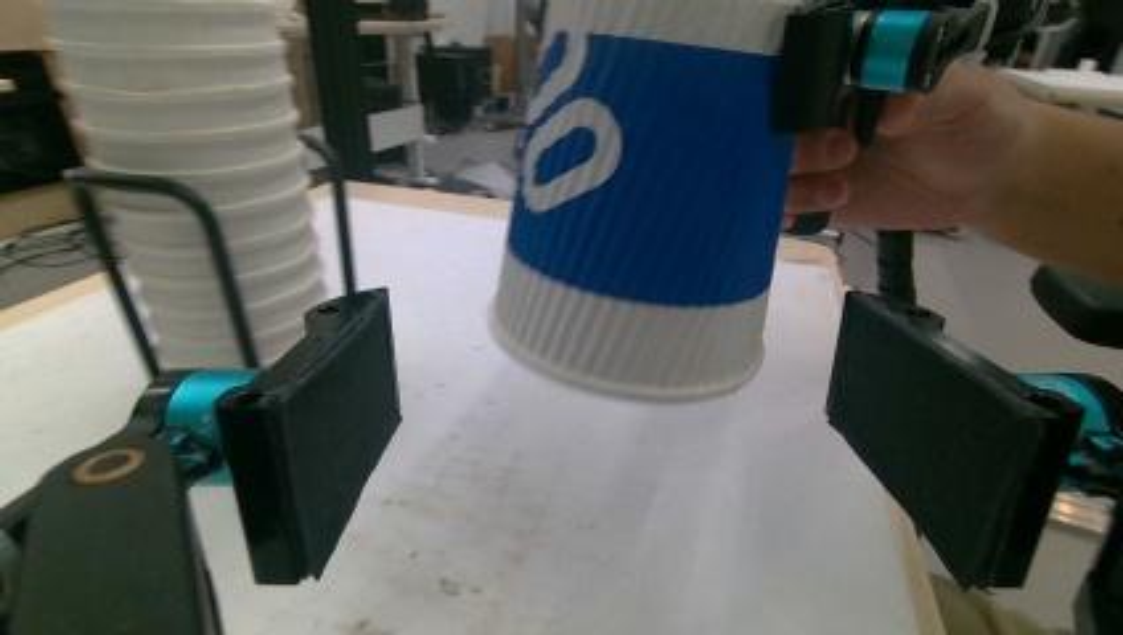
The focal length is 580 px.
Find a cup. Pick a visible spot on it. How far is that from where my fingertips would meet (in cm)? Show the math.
Where the fingertips would meet: pixel (610, 354), depth ~ 11.4 cm
Cup: pixel (629, 305), depth ~ 12.5 cm
Forward = object depth - fingertip depth = 12.5 - 11.4 = 1.1 cm
Right of the fingertips ~ 0.5 cm
Down from the fingertips ~ -1.0 cm
Total distance = sqrt(forward**2 + right**2 + down**2) = sqrt(1.1**2 + 0.5**2 + (-1.0)**2) = 1.6 cm
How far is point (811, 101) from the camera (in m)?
0.114
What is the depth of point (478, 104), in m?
4.035
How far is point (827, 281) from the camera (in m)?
0.466
